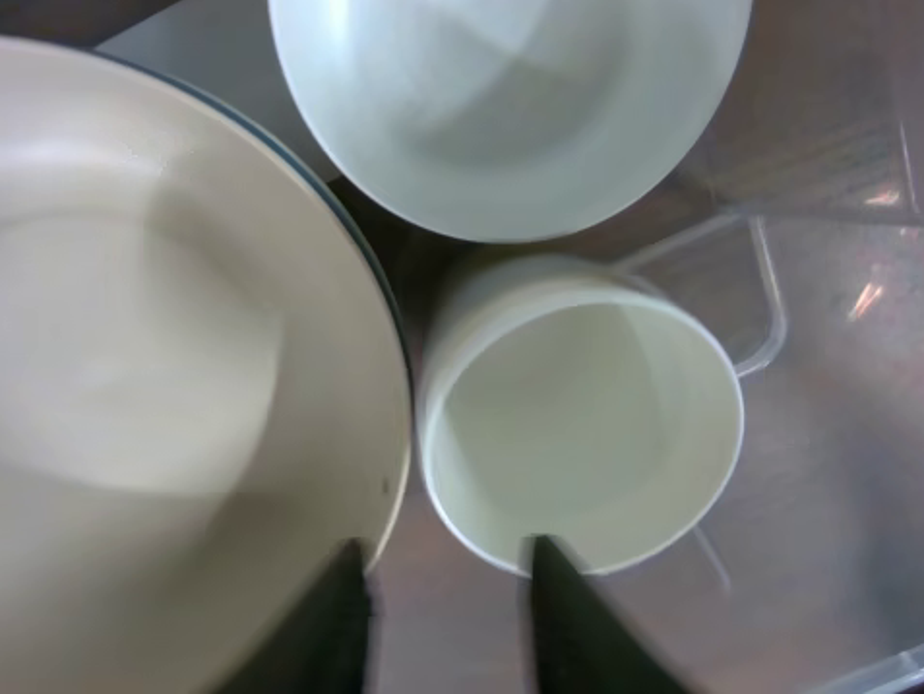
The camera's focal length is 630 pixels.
The in-plane displacement between the gripper axis and the white bowl at (x=506, y=111) amounts to 1.7 cm right and 5.0 cm up.
The camera is separated from the white bowl at (x=506, y=111) by 20.9 cm.
